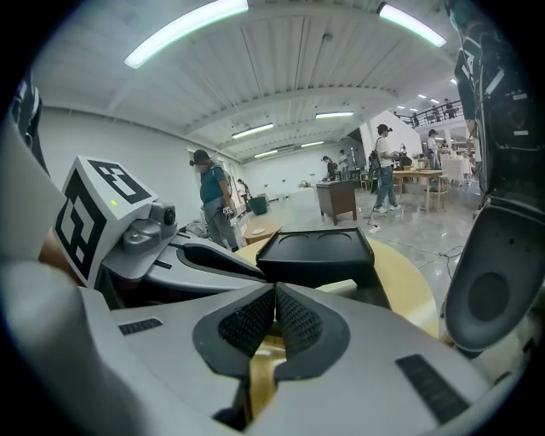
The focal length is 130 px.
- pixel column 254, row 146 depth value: 4.78 meters
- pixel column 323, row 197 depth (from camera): 2.56 meters
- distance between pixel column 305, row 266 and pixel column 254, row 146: 5.55 meters
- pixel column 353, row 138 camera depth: 4.60 meters
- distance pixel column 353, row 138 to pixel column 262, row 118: 4.12 meters
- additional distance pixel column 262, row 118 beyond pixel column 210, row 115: 0.85 meters
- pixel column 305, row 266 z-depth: 0.25 meters
